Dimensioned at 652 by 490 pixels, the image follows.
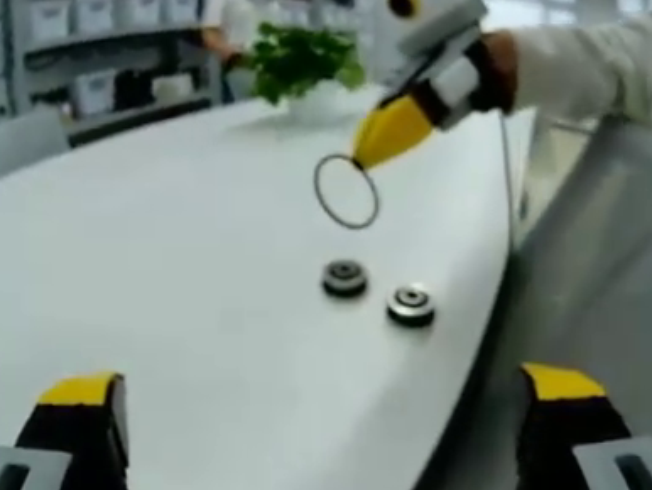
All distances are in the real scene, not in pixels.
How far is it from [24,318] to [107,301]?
0.345ft

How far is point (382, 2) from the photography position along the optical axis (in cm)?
22.7

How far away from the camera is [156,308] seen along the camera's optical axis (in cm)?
31.0

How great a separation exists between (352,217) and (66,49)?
2.600 m

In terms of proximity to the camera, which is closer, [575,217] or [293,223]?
[575,217]

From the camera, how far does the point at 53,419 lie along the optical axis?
66mm

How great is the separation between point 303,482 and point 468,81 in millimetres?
261

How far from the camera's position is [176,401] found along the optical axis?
22.4cm

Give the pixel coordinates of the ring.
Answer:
(345,191)

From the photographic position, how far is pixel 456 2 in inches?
7.68

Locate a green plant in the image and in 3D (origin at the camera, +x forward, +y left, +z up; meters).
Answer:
(299, 63), at (0.847, 0.066, 0.470)

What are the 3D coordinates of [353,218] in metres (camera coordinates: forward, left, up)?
(0.462, -0.036, 0.034)

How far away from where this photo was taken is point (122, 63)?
2238 millimetres

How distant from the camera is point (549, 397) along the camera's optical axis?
80mm

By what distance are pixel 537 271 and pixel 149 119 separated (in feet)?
9.632

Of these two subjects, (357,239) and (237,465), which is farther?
(357,239)

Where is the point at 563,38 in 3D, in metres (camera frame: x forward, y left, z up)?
(0.226, -0.213, 0.174)

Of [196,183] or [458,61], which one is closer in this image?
[458,61]

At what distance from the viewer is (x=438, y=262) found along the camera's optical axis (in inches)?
14.54
